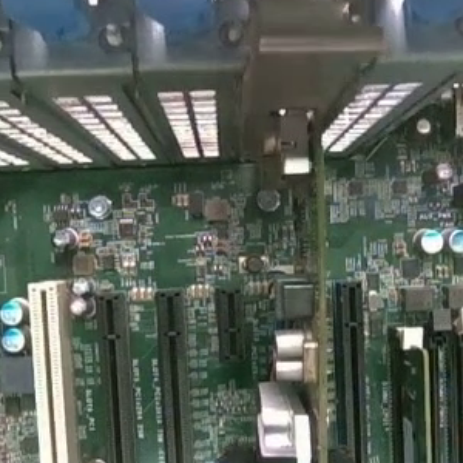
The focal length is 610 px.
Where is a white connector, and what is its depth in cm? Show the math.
Location: (48, 295)
Endpoints: (35, 410), (75, 407)
Size in the image = √((75 − 35)² + (410 − 407)²) = 40 px
Real size ≈ 1.3 cm
Distance from the camera = focal length × real size ÷ size in the image = 610 × 1.3 ÷ 40 = 19.8 cm
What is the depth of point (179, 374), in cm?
21.3
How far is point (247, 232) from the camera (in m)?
0.214
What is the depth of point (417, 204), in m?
0.217
